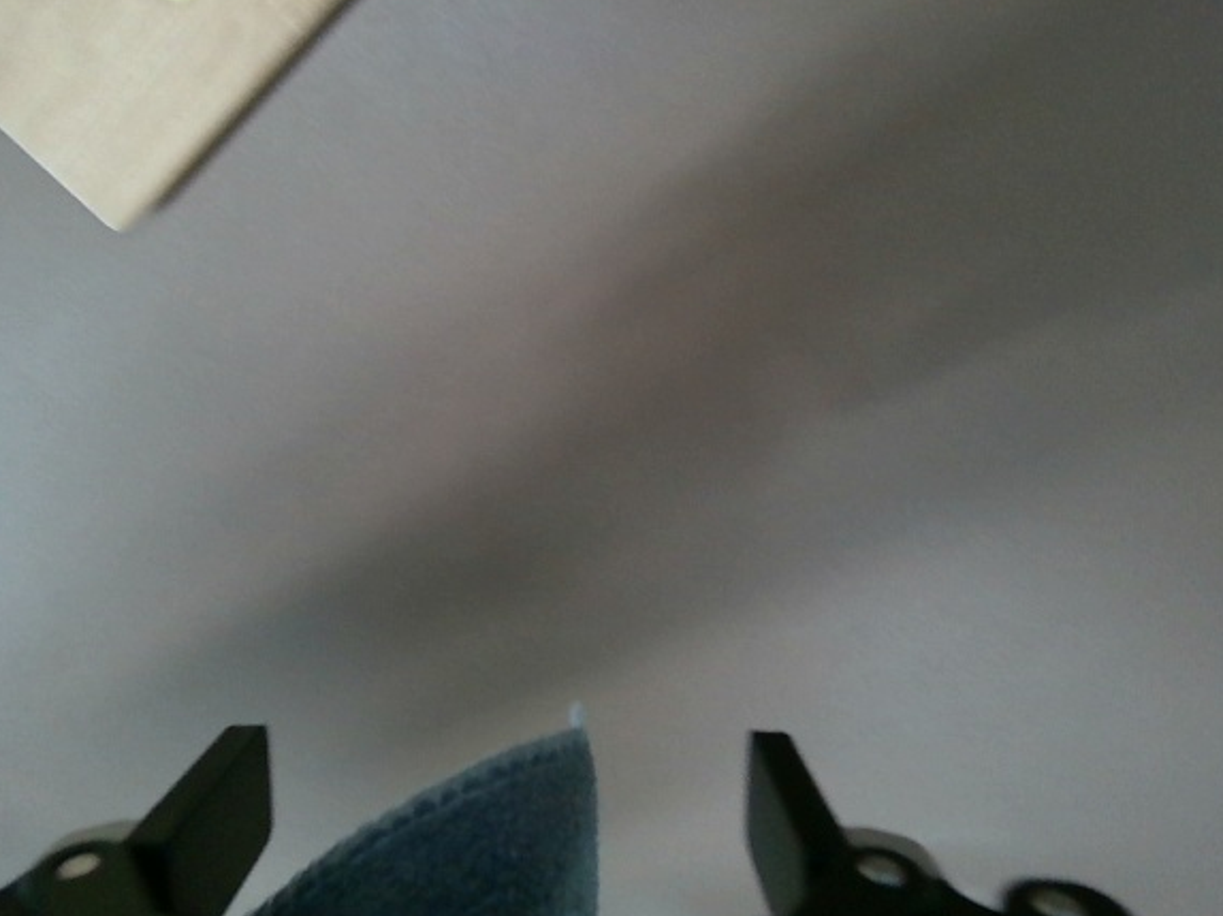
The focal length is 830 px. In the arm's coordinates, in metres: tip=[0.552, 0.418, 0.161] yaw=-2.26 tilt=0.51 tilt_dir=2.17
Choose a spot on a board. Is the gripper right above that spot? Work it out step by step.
Board: at (118, 37)
Where the gripper would land: (604, 366)
Error right in the picture ≈ -0.143 m
Error up in the picture ≈ 0.105 m
Picture right, in the arm's axes = (cos(yaw), sin(yaw)) = (cos(-2.26), sin(-2.26)) = (-0.636, -0.772)
Picture up, in the arm's axes = (-sin(yaw), cos(yaw)) = (0.772, -0.636)
Move = error right × picture right + error up × picture up = -0.143 × (-0.636, -0.772) + 0.105 × (0.772, -0.636) = (0.172, 0.044) m
New position = tip + move = (0.552, 0.418) + (0.172, 0.044) = (0.724, 0.462) m
Length of the move = √(0.172² + 0.044²) = 0.178 m
Lined up (within 0.02 m)? 0.178 ≥ 0.02, so no
